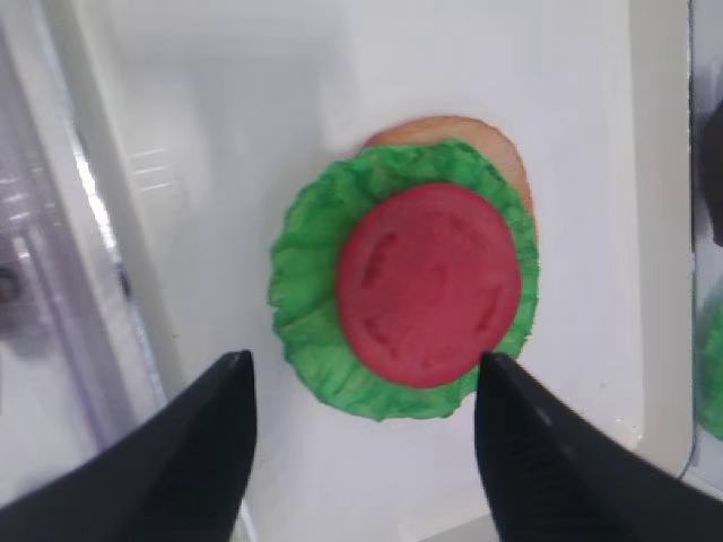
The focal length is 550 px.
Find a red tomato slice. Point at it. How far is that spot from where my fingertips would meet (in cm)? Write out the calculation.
Where the fingertips would meet: at (367, 373), depth: about 12.1 cm
Red tomato slice: at (430, 279), depth: about 20.4 cm
Ahead = object depth - fingertip depth = 20.4 - 12.1 = 8.3 cm
Right of the fingertips: about 2.4 cm
Down from the fingertips: about -1.5 cm
Distance = sqrt(ahead^2 + right^2 + down^2) = sqrt(8.3^2 + 2.4^2 + (-1.5)^2) = 8.8 cm
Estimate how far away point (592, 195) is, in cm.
27.1
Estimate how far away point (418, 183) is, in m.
0.213
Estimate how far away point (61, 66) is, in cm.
18.4
